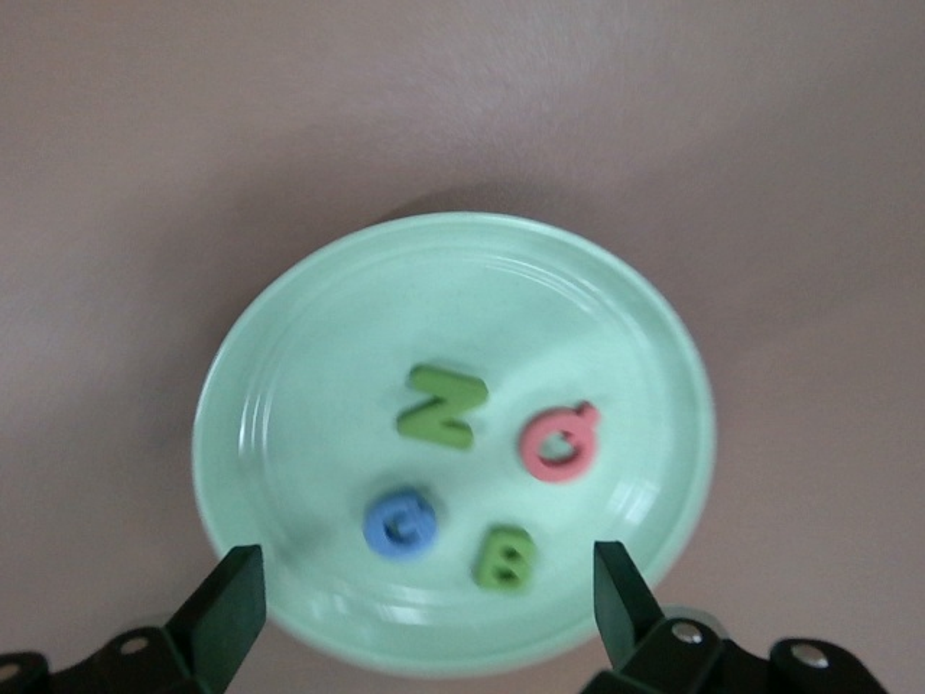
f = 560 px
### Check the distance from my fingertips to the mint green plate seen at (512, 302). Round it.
10 cm

